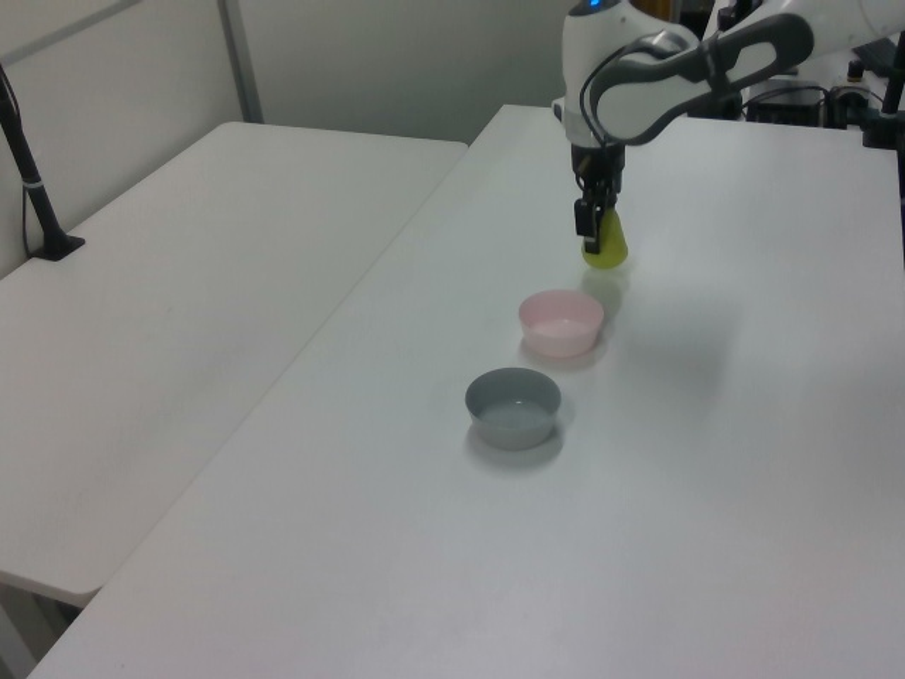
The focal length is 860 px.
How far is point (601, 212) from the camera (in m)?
1.236
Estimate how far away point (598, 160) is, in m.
1.181
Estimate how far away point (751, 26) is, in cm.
91.2
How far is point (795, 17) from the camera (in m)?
0.889
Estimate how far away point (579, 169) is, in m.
1.206
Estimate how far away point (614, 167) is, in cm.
119.3
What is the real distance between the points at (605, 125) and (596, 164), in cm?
15.8
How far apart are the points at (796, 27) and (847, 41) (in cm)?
6.2
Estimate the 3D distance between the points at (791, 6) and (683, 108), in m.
0.149
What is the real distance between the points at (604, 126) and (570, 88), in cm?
12.6
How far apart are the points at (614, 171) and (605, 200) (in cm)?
4.9
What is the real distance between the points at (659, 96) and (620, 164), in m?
0.218
